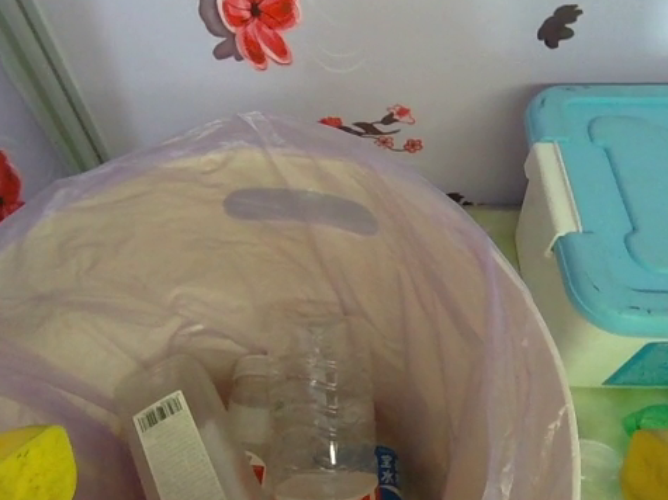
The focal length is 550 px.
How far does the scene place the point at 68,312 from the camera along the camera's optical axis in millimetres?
294

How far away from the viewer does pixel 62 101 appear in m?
0.533

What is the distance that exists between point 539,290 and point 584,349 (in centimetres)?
7.7

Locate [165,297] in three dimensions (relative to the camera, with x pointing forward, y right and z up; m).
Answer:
(0.344, -0.105, -0.029)

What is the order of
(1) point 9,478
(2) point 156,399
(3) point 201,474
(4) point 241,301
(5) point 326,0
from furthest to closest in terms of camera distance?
(5) point 326,0 > (4) point 241,301 > (2) point 156,399 > (3) point 201,474 > (1) point 9,478

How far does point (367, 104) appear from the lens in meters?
0.553

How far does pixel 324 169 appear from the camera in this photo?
0.929 feet

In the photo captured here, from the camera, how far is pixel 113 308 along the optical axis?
0.319 m

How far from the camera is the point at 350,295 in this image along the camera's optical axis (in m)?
0.360

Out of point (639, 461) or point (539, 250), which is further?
point (539, 250)

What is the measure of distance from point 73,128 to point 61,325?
33.5cm

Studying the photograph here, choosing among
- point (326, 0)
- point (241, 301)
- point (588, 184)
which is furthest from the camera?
point (326, 0)

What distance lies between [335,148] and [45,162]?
0.406 metres

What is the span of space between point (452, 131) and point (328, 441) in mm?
358

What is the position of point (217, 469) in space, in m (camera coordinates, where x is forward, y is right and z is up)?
(0.312, -0.066, -0.124)

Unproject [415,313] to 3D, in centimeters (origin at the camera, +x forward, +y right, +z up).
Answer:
(32.6, 4.8, -3.8)

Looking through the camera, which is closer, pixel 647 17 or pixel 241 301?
pixel 241 301

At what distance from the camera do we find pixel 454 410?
12.74 inches

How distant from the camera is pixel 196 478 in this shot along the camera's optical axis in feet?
1.023

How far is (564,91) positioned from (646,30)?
0.090 meters

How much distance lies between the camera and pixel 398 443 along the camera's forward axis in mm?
447

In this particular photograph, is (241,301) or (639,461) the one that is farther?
(241,301)

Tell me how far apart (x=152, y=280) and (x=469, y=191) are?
1.398ft
